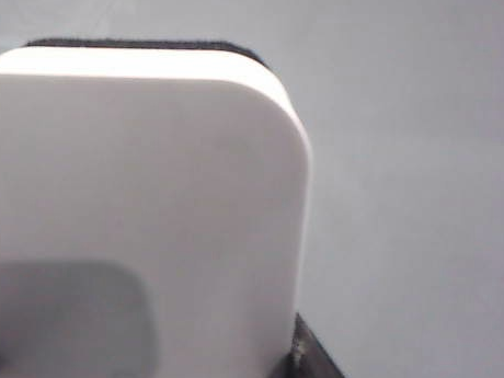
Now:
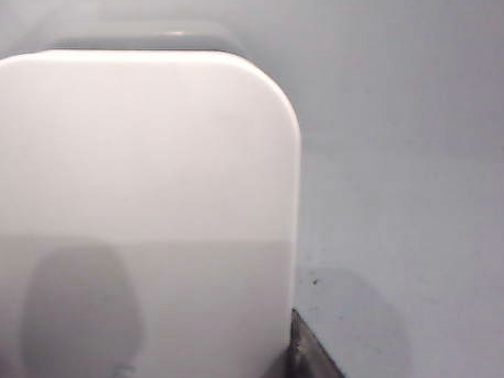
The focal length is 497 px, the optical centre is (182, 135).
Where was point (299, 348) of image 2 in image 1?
on the gripper
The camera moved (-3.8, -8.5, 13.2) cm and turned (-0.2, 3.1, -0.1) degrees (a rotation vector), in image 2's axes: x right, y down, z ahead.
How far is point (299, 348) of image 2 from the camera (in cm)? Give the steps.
In image 1: it moves with the camera, so can't triangulate
Depth ~ 9.0 cm
